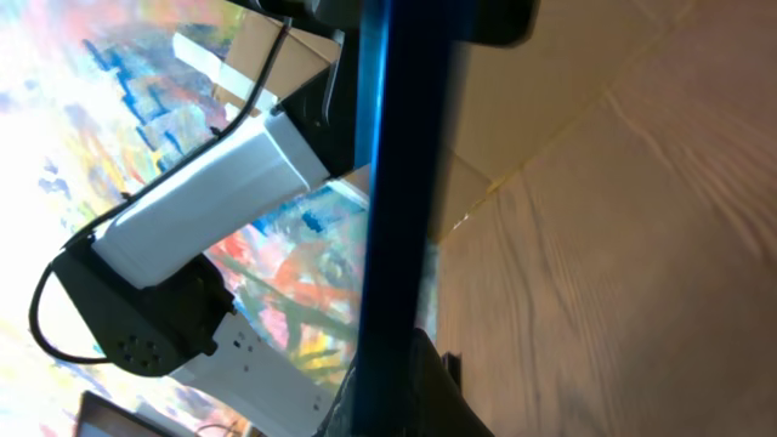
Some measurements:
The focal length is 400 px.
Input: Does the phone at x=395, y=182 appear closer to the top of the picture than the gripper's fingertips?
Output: yes
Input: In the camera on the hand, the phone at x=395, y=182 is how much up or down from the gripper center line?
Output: up 0.054 meters
